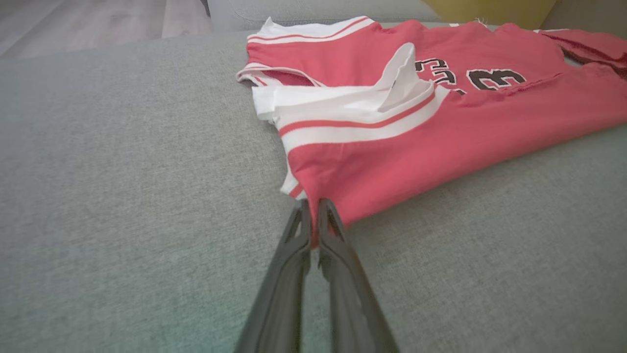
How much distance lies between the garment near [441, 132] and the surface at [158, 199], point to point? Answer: 18.0 cm.
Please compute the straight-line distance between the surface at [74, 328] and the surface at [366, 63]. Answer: 26.8 cm.
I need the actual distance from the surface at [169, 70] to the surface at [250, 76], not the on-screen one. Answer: 8.2 cm.
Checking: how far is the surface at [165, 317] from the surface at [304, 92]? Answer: 14.9 cm.
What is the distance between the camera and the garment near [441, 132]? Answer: 16.0 cm.
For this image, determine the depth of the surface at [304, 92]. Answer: 16.5 cm.
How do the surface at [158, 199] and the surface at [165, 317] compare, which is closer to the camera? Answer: The surface at [165, 317].
